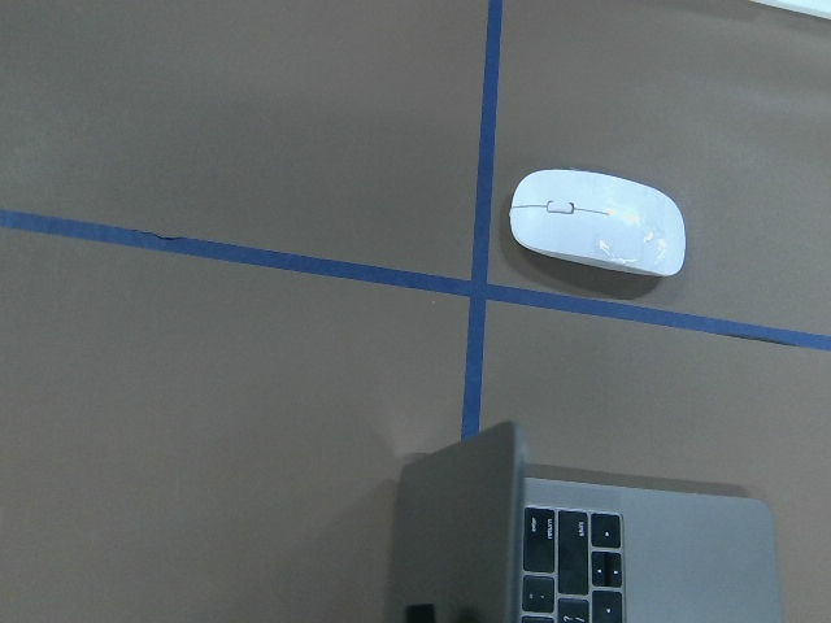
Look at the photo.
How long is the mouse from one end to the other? close to 11.1 cm
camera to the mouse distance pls Approximately 35.9 cm.
